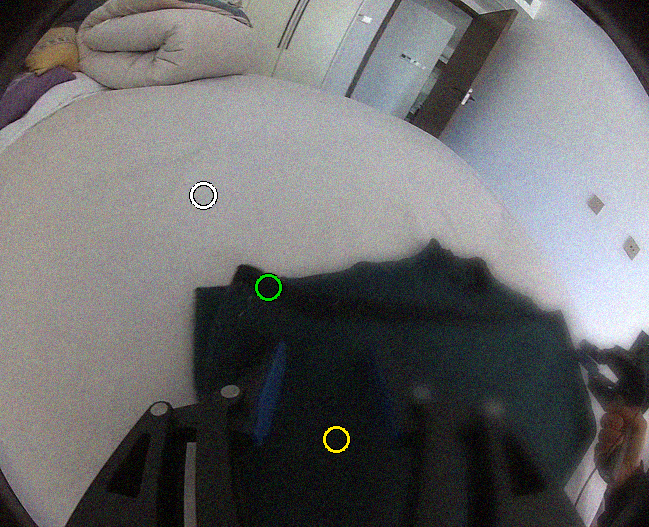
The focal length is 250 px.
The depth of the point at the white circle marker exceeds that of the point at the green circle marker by 5 centimetres.
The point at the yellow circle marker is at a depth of 10 centimetres.
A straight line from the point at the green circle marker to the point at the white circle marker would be 12 centimetres long.
